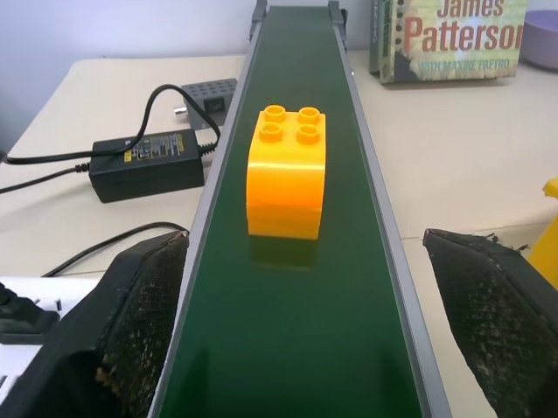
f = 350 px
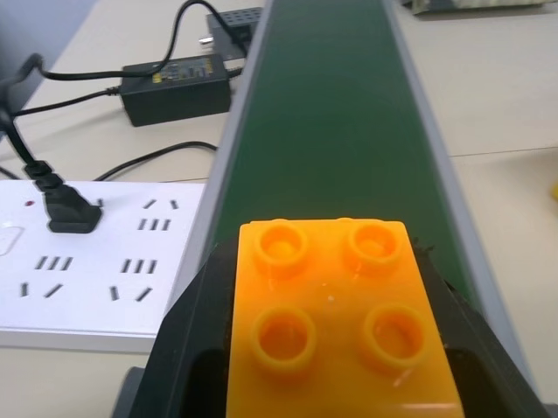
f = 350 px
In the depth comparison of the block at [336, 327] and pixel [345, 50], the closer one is the block at [336, 327].
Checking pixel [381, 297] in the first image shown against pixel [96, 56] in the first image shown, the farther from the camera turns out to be pixel [96, 56] in the first image shown.
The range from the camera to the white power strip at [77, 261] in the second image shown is 0.185 m.
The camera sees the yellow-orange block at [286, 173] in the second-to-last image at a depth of 0.129 m.
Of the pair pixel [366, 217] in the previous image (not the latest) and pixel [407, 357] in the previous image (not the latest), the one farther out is pixel [366, 217] in the previous image (not the latest).
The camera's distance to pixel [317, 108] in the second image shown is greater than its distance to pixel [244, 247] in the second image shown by 0.124 m.
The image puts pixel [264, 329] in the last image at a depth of 0.060 m.
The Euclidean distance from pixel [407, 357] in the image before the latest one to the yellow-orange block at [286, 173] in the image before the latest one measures 0.077 m.
